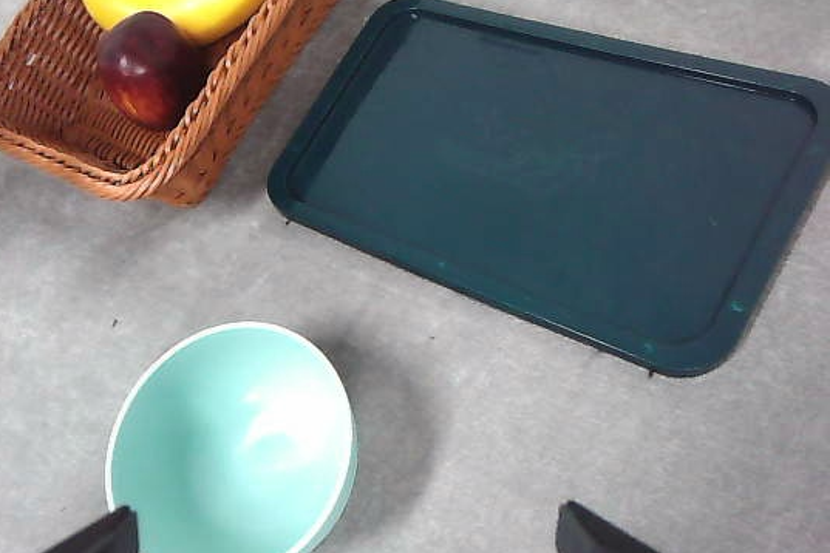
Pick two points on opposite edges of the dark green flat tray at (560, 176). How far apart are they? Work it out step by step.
Real span ~ 27.3 cm
Opposite edges: (339, 62), (790, 250)
Apparent span = sqrt((790 - 339)**2 + (250 - 62)**2) = 489 px
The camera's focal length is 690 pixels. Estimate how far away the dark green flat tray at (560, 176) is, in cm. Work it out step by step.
Distance = focal length * real span / apparent span = 690 * 27.3 / 489 = 38.5 cm
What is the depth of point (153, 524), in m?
0.33
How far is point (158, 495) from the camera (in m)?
0.34
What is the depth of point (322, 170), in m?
0.41
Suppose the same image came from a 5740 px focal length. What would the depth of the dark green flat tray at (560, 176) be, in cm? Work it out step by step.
Distance = focal length * real span / apparent span = 5740 * 27.3 / 489 = 320.5 cm
